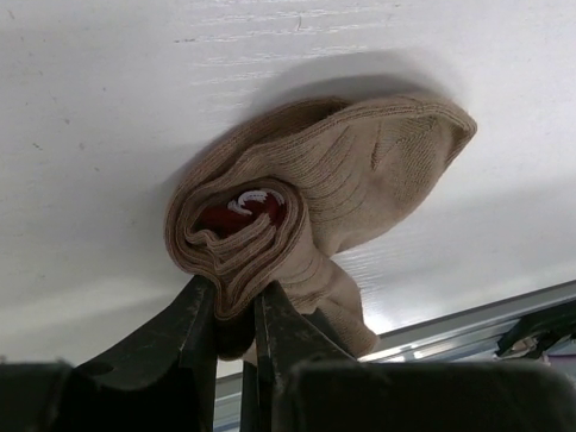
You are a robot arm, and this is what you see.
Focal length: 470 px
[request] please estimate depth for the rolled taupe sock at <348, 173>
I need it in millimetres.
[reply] around 148 mm
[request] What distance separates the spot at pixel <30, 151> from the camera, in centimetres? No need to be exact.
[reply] around 11 cm
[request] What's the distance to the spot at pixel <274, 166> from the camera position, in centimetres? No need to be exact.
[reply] around 14 cm
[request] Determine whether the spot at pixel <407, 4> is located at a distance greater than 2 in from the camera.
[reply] yes
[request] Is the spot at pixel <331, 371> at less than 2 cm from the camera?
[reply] no
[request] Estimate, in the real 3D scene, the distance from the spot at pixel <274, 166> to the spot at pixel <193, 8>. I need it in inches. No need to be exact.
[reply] around 2 in
